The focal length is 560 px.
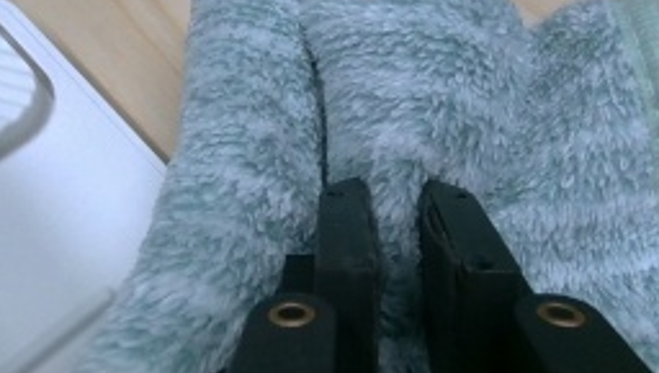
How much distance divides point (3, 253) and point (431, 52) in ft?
0.329

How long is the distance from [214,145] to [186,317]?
3.1 cm

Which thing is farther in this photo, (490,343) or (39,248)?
(39,248)

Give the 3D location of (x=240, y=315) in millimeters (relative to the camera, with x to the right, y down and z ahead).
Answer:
(-14, 20, 89)

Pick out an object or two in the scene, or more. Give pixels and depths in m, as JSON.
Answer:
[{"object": "grey-green fluffy cloth", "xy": [529, 101], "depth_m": 0.125}]

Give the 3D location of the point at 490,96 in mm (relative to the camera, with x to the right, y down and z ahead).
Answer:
(33, -19, 116)

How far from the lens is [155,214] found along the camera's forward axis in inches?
3.81

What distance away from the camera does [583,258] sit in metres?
0.102

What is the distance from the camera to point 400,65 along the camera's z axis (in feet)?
0.365

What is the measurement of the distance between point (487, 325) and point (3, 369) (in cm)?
9.6

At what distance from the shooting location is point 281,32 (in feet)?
0.396

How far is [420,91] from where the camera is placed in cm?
10.7

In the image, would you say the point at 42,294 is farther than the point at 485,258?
Yes

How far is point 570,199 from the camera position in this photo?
0.108 meters

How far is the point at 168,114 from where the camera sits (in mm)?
139

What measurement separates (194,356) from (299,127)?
0.047 meters

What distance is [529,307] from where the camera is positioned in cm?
6.8

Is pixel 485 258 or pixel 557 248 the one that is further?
pixel 557 248
